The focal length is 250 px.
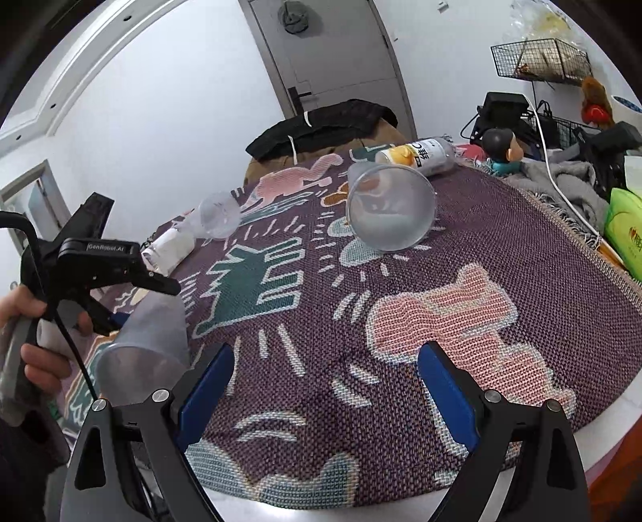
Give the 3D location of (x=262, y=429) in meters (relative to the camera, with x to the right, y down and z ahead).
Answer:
(-0.042, 0.102, 0.138)

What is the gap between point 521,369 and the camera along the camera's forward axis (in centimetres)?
10.8

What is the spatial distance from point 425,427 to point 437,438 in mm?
10

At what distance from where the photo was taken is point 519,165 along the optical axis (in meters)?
0.27

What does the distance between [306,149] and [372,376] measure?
74.2 centimetres

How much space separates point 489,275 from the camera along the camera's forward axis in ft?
0.56

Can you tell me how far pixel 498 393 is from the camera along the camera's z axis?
6.4 cm

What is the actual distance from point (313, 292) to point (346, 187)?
26.8cm

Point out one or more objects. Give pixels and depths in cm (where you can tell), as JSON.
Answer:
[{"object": "figurine", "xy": [502, 151], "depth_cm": 25.9}, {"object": "patterned cloth", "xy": [462, 329], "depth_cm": 14.9}, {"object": "yellow-labelled bottle", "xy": [421, 155], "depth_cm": 32.7}, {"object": "green tissue pack", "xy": [626, 233]}]

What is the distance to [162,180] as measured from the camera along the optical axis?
1.67 meters

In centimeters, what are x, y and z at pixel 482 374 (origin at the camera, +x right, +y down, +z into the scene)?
(9.6, 6.0, 12.0)

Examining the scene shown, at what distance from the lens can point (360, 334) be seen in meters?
0.18

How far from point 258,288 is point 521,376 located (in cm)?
25.4

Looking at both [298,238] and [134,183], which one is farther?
[134,183]

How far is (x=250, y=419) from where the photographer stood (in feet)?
0.48

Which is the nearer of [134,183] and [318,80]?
[318,80]

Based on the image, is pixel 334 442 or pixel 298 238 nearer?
pixel 334 442

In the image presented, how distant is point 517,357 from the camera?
4.56 inches
